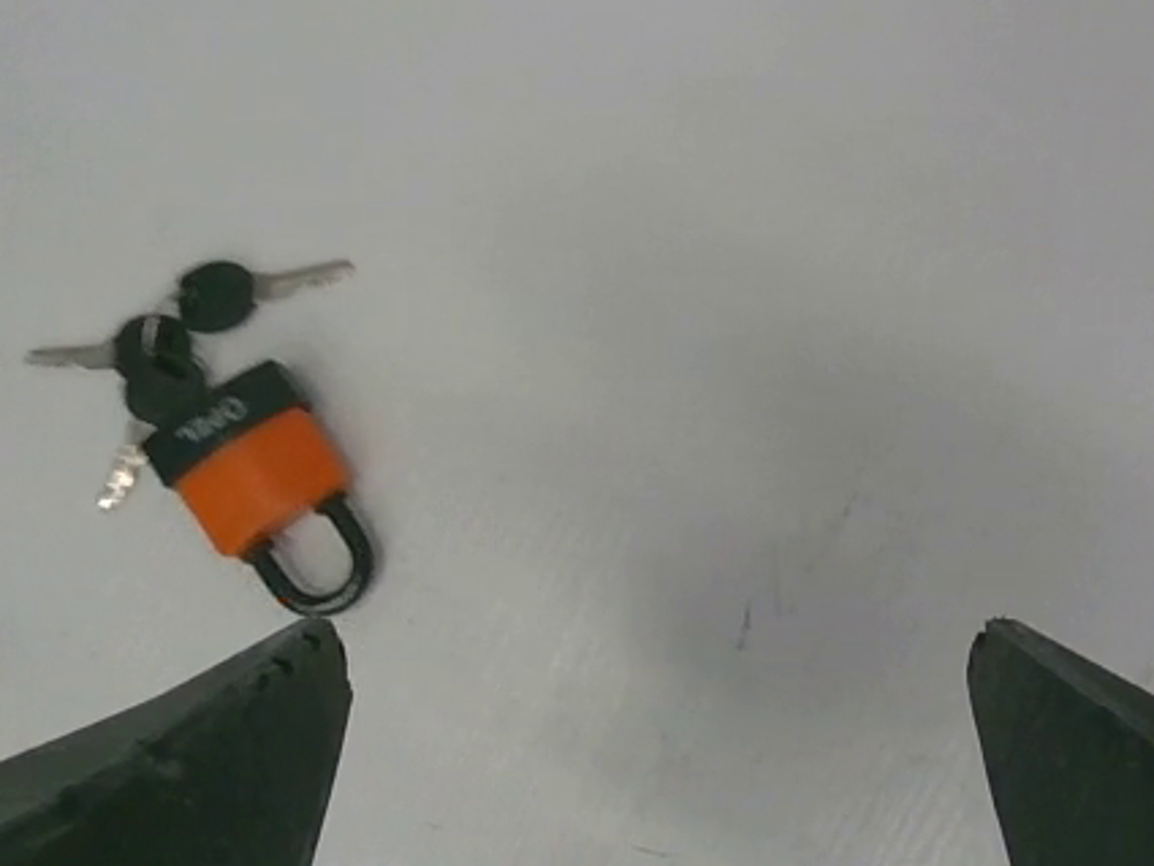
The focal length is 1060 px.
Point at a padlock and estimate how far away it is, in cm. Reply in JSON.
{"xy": [248, 457], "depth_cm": 29.6}
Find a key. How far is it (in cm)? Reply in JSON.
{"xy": [218, 291], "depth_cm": 31.8}
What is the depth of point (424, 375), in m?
0.316
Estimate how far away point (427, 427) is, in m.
0.315
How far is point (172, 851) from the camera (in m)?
0.097
